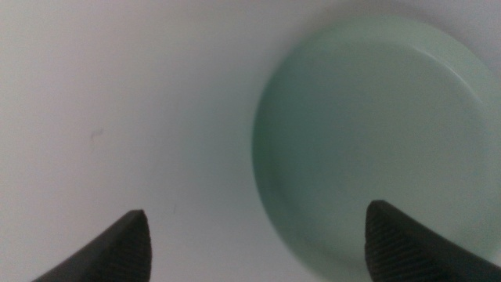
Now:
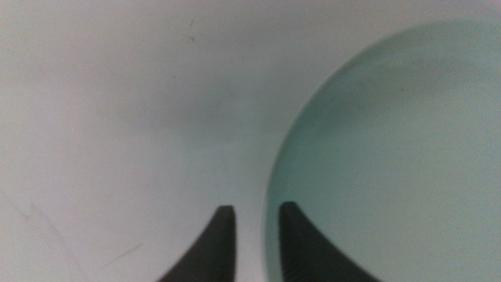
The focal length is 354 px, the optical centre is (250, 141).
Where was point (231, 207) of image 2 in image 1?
on the gripper
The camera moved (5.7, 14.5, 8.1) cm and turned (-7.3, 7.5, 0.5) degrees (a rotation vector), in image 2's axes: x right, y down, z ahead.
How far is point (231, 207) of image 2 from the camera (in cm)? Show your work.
Same point in image 1: it moves with the camera, so can't triangulate
Depth ≈ 11.1 cm
